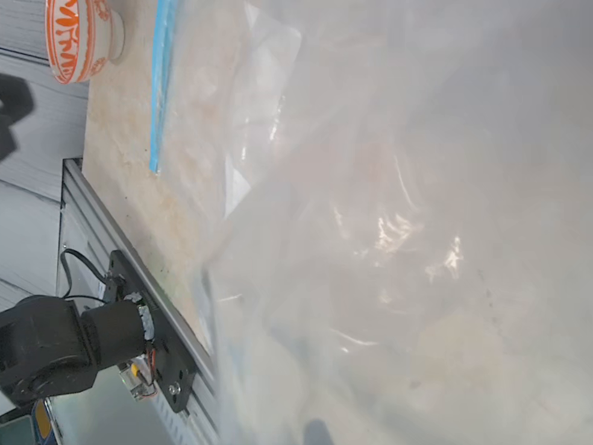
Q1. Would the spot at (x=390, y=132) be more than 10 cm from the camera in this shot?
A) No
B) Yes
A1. B) Yes

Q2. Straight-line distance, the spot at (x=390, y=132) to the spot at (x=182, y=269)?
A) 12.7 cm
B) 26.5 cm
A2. B) 26.5 cm

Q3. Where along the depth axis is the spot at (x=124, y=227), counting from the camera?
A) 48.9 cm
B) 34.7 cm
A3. A) 48.9 cm

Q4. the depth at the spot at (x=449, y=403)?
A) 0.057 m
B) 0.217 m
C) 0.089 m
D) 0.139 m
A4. B) 0.217 m

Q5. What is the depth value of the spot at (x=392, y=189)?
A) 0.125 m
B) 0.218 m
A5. B) 0.218 m

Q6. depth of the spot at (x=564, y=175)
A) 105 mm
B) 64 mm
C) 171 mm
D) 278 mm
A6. C) 171 mm

